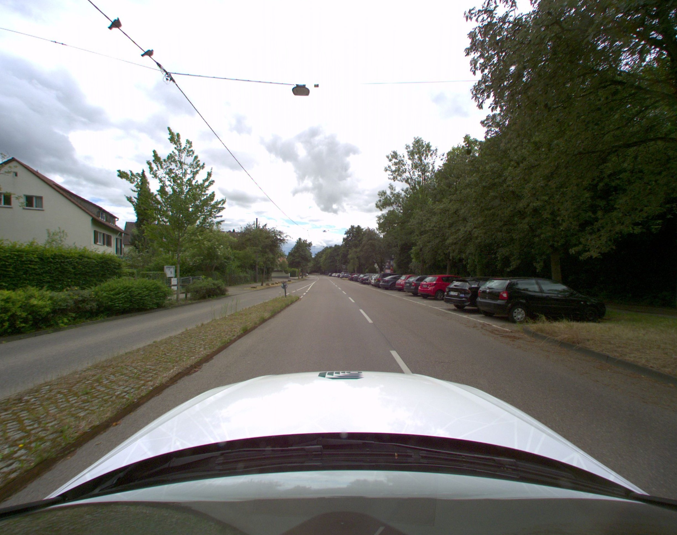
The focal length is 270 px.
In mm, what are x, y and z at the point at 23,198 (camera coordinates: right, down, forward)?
(-29248, -6360, 24809)

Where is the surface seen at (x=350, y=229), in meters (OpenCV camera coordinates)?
(3.60, -10.79, 77.70)

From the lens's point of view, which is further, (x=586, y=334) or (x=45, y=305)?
(x=45, y=305)

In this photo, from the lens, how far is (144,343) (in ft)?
19.6

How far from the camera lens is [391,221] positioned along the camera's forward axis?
29466mm

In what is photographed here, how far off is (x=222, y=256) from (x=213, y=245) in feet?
5.01

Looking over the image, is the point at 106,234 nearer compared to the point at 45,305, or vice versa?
the point at 45,305

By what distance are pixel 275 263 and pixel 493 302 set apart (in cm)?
4234

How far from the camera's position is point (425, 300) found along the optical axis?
50.7 feet

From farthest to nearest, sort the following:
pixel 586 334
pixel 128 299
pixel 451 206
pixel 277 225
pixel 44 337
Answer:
1. pixel 277 225
2. pixel 451 206
3. pixel 128 299
4. pixel 44 337
5. pixel 586 334

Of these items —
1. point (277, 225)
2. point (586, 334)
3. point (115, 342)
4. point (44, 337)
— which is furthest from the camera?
point (277, 225)

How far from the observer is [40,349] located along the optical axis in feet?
18.5

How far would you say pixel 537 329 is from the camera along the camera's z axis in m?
6.52

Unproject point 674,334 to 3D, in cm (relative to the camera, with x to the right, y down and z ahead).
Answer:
(715, 142, 574)

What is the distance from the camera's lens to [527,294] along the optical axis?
28.0 ft

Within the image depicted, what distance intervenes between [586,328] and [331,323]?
20.4 ft

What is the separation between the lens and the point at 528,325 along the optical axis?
261 inches

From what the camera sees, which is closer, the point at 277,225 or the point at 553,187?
the point at 553,187

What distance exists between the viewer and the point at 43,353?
5295 mm

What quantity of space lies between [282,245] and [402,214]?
13980 millimetres

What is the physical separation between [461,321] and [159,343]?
8.24 m

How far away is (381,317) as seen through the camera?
8.99 metres

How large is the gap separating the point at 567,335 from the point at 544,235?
224 inches
